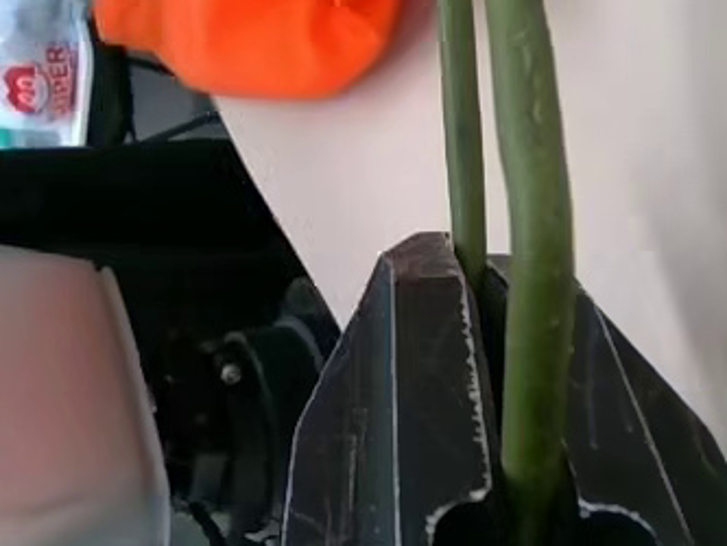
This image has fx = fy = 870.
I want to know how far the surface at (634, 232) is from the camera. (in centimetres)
about 14.0 cm
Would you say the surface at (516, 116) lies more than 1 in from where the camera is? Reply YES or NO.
YES
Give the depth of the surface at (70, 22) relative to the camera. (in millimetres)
about 1368 mm
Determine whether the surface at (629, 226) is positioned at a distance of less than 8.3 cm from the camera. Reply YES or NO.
NO
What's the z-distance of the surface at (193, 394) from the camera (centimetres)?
about 33.7 cm
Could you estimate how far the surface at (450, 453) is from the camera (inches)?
about 2.4 in
